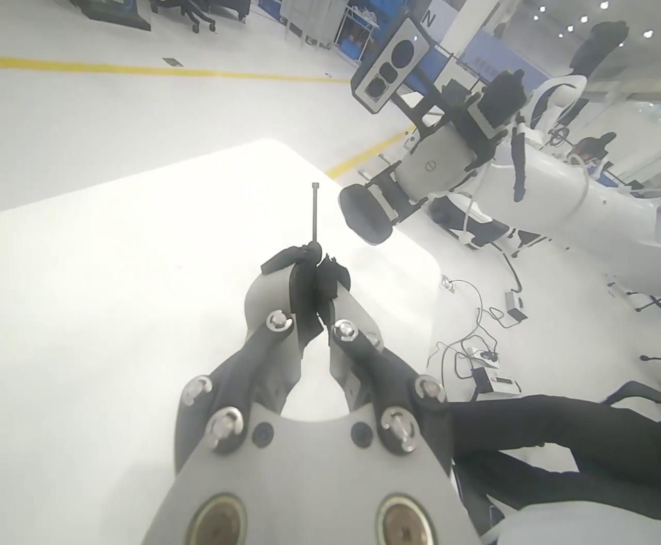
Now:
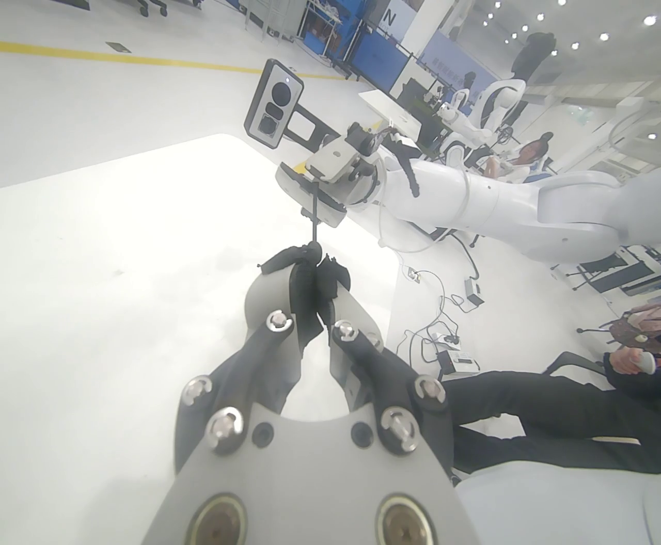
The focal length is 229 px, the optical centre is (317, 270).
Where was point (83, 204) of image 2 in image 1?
[150, 203]
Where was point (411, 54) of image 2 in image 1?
[451, 55]
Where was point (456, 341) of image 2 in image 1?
[494, 358]
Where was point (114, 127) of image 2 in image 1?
[166, 135]
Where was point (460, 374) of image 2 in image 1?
[498, 394]
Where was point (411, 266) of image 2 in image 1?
[445, 274]
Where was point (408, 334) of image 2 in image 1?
[441, 346]
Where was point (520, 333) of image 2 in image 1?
[570, 355]
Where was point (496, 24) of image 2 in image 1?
[548, 17]
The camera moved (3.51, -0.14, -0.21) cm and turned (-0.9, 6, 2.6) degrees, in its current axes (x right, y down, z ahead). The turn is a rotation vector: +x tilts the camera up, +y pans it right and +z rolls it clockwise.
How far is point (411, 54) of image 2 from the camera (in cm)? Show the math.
In image 1: (451, 55)
Lens distortion: small
Without the rotation = (451, 55) rotated by (0.9, -6, -2.6) degrees = (413, 54)
Shift in x = 413 - 411 = 2 px, too small to triangulate
Estimated depth: about 483.8 cm
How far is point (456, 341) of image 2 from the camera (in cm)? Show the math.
In image 1: (494, 358)
Lens distortion: small
Without the rotation = (494, 358) rotated by (0.9, -6, -2.6) degrees = (461, 341)
Shift in x = 461 - 456 = 5 px, too small to triangulate
Estimated depth: about 161.4 cm
